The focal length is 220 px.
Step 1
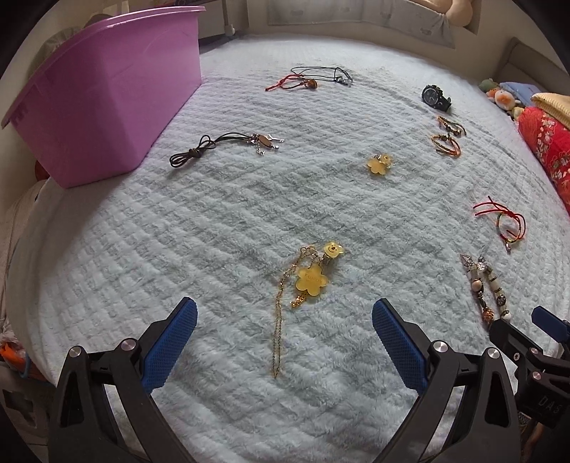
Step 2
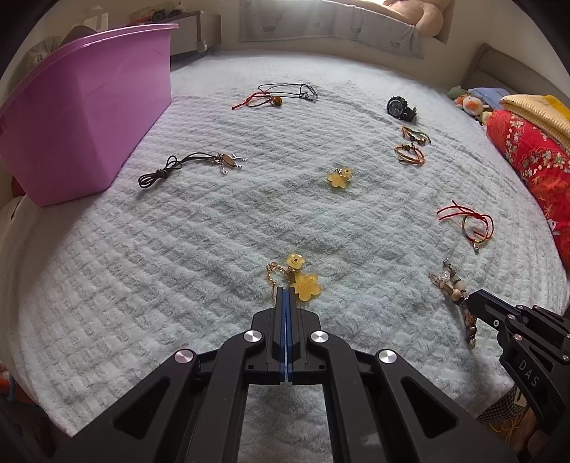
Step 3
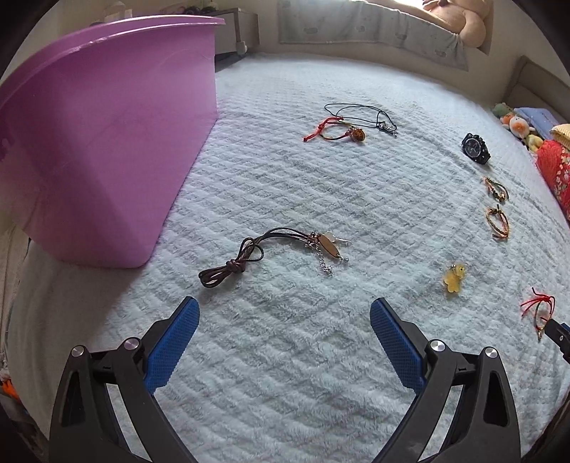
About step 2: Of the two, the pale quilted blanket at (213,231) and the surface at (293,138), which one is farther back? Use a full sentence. As for the pale quilted blanket at (213,231) and the surface at (293,138), the farther away is the surface at (293,138).
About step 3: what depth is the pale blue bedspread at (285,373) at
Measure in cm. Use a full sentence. The pale blue bedspread at (285,373) lies at roughly 11.8 cm from the camera.
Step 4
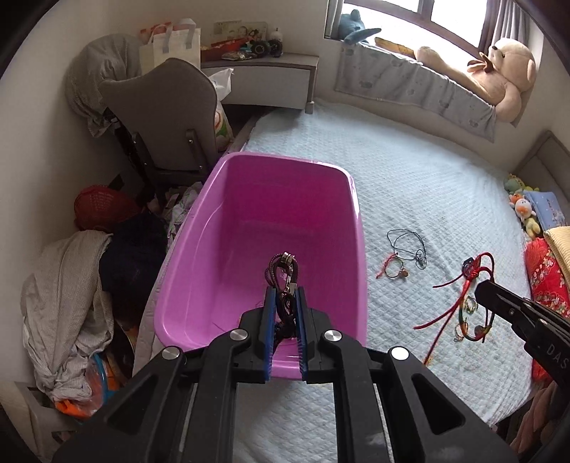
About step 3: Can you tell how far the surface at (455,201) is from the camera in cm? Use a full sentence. The surface at (455,201) lies at roughly 20.7 cm from the camera.
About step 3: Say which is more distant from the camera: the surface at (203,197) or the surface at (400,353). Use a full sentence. Between the surface at (203,197) and the surface at (400,353), the greater distance from the camera belongs to the surface at (203,197).
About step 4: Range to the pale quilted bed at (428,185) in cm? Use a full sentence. The distance between the lens and the pale quilted bed at (428,185) is 69.0 cm.
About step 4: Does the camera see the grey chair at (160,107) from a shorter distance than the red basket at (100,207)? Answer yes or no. yes
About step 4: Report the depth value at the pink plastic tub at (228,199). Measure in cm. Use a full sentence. Along the camera's viewing axis, the pink plastic tub at (228,199) is 42.2 cm out.
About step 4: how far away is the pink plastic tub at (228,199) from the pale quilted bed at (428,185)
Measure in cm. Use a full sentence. As the crow flies, the pale quilted bed at (428,185) to the pink plastic tub at (228,199) is 72.3 cm.
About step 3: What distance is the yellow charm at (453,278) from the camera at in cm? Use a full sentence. The yellow charm at (453,278) sits 14.9 cm from the camera.
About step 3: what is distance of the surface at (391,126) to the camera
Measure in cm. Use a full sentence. The surface at (391,126) has a depth from the camera of 31.3 cm.
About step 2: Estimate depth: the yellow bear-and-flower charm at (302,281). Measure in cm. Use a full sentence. From where the picture was taken, the yellow bear-and-flower charm at (302,281) is about 14.8 cm away.
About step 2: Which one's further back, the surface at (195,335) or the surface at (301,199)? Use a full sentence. Of the pair the surface at (195,335) and the surface at (301,199), the one farther out is the surface at (301,199).
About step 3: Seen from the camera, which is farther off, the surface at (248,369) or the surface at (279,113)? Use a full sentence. Ranking the surface at (248,369) and the surface at (279,113) by depth, the farther comes out as the surface at (279,113).
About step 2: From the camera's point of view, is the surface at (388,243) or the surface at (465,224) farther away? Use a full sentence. In terms of distance to the camera, between the surface at (465,224) and the surface at (388,243) the larger belongs to the surface at (465,224).
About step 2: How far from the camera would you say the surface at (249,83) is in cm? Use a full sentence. Along the camera's viewing axis, the surface at (249,83) is 41.5 cm out.
